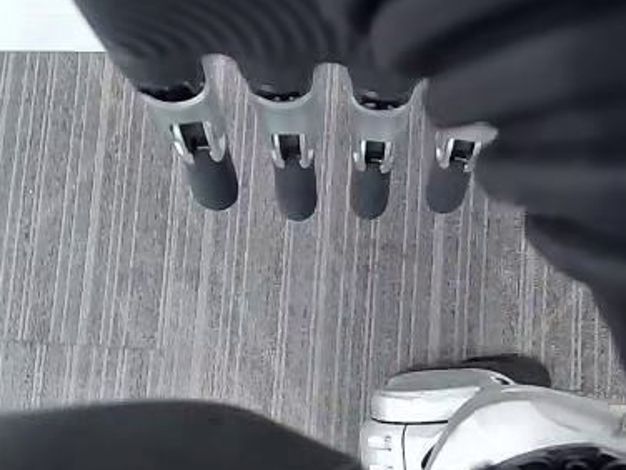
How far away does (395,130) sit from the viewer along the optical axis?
181 mm

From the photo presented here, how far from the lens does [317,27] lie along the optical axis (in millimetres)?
89

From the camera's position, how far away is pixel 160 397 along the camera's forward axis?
25.96 inches

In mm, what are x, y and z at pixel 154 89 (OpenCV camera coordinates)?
(-35, -33, 125)

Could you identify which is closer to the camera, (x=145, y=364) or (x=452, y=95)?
(x=452, y=95)

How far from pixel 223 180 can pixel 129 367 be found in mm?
571

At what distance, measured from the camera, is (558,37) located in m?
0.05

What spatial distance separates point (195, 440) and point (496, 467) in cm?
10.1

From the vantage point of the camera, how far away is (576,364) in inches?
22.66

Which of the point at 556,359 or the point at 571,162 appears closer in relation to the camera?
the point at 571,162

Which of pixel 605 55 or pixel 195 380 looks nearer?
pixel 605 55

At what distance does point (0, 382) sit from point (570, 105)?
32.01 inches

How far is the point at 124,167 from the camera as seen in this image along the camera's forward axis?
719mm

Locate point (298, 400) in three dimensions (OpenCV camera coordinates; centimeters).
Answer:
(-1.6, 20.4, 63.0)

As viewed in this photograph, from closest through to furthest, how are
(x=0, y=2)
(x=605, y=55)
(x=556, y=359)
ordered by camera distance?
(x=605, y=55)
(x=556, y=359)
(x=0, y=2)

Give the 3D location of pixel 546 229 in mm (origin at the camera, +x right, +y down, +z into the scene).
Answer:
(36, -1, 72)

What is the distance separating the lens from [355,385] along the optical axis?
0.62m

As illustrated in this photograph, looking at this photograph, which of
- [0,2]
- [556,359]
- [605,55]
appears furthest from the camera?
[0,2]

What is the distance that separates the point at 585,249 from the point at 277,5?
0.204 ft

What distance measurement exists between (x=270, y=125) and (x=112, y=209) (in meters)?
0.60

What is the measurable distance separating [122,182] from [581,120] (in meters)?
0.71

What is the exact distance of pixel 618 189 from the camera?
5.7cm

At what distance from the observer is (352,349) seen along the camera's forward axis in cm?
62.9
